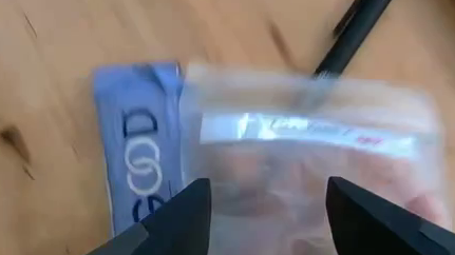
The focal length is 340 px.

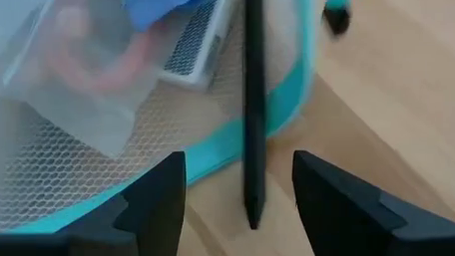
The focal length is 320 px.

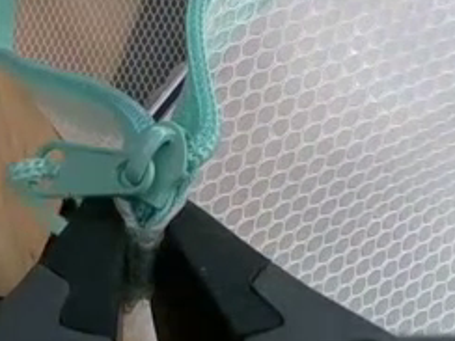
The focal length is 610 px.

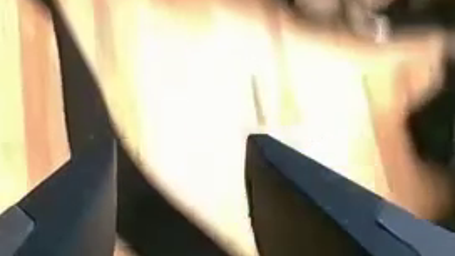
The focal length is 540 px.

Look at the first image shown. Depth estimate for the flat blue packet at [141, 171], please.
I'd estimate 0.128 meters.
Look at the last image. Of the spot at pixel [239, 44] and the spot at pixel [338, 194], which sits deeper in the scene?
The spot at pixel [239, 44] is further away.
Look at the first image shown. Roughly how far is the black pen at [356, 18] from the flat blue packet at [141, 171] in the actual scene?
Approximately 0.112 meters.
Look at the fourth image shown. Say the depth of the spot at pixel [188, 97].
Roughly 0.351 meters from the viewpoint.
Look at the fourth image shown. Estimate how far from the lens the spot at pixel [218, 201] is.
The depth is 0.341 meters.
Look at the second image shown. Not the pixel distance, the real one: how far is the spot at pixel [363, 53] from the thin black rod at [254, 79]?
Around 0.047 meters, point to point.
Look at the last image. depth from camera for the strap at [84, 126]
Its depth is about 0.339 meters.
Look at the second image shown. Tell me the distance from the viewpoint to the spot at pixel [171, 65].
Approximately 0.151 meters.
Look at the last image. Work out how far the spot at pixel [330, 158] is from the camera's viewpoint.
Approximately 0.354 meters.
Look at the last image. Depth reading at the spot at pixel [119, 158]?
Roughly 0.338 meters from the viewpoint.
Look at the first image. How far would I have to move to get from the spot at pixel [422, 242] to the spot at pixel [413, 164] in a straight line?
I get 0.088 meters.
